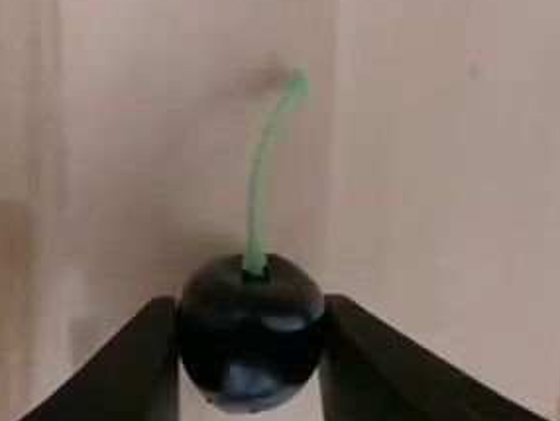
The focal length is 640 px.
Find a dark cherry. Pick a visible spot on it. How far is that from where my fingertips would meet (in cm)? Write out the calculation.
Where the fingertips would meet: pixel (256, 323), depth ~ 10.9 cm
Dark cherry: pixel (250, 319), depth ~ 9.5 cm
Ahead = object depth - fingertip depth = 9.5 - 10.9 = -1.4 cm
Right of the fingertips ~ -0.2 cm
Down from the fingertips ~ -0.3 cm
Total distance = sqrt(ahead**2 + right**2 + down**2) = sqrt((-1.4)**2 + (-0.2)**2 + (-0.3)**2) = 1.4 cm
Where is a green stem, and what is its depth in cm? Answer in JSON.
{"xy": [254, 254], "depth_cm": 10.5}
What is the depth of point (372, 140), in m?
0.112
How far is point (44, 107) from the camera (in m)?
0.113
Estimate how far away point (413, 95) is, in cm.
11.0
